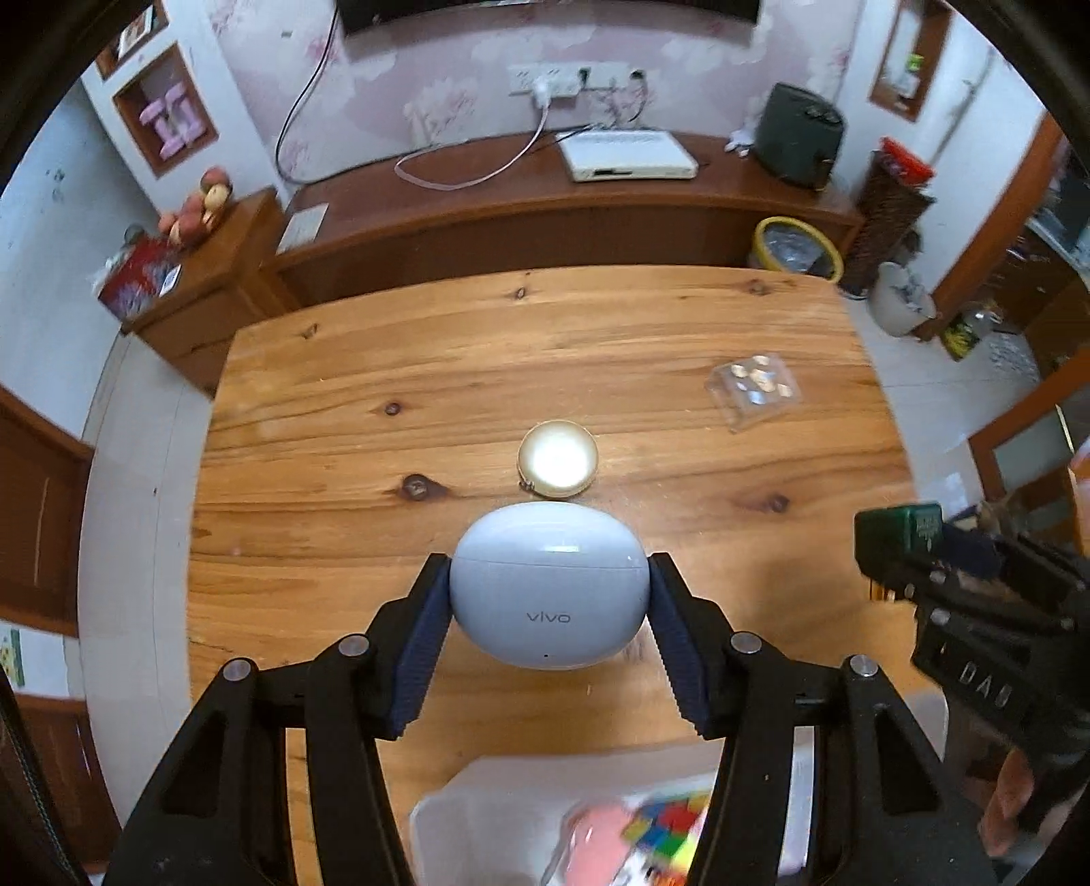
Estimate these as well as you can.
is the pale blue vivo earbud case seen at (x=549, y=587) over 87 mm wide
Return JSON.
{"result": false}
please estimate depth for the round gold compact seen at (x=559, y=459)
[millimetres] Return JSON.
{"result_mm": 264}
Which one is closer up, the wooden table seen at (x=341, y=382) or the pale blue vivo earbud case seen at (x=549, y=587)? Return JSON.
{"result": "pale blue vivo earbud case"}
